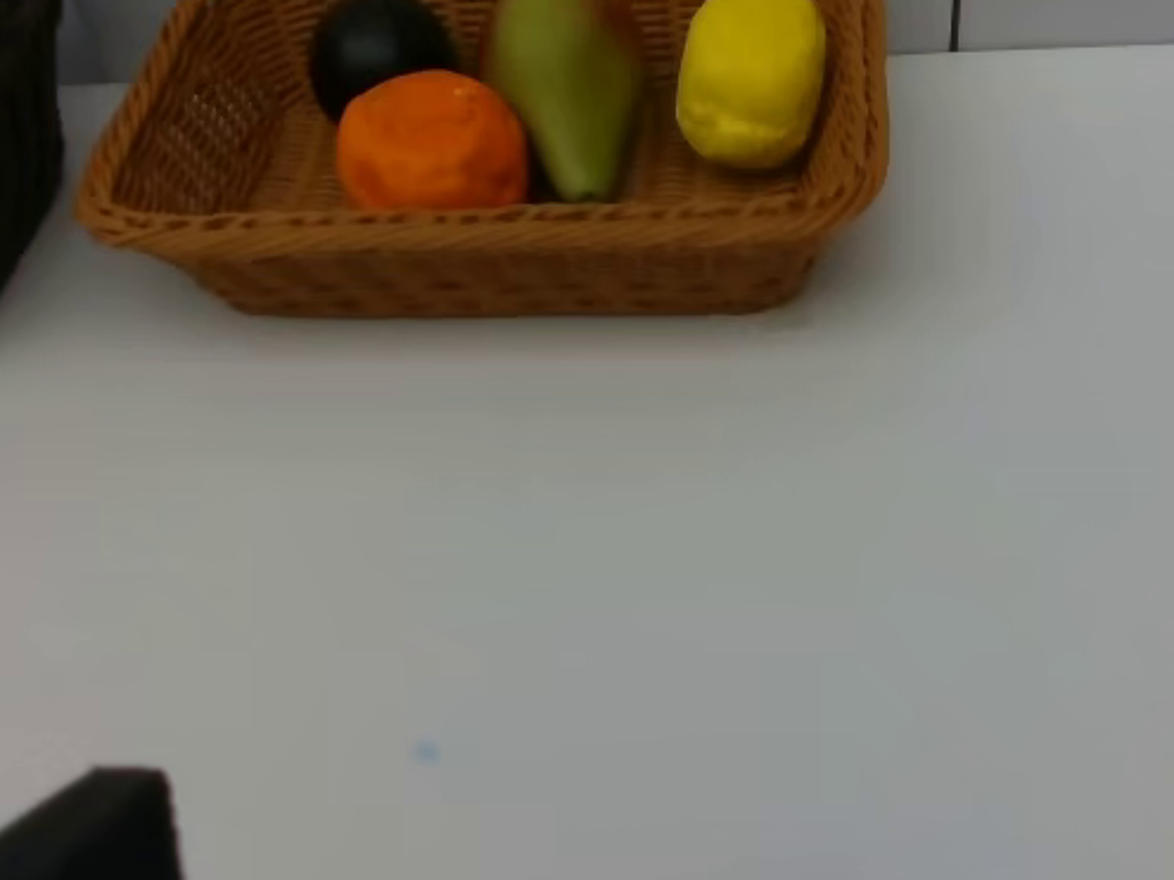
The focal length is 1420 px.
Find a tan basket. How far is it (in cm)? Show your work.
Position in the image: (468, 264)
Opposite edges: (101, 141), (888, 122)
Size in the image = √((888 - 101)² + (141 - 122)²) = 787 px
Real size ≈ 29.3 cm
Depth = focal length · real size / size in the image = 1420 · 29.3 / 787 = 52.9 cm
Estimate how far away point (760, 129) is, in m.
0.56
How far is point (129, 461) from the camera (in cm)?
52.5
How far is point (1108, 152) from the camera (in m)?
0.61
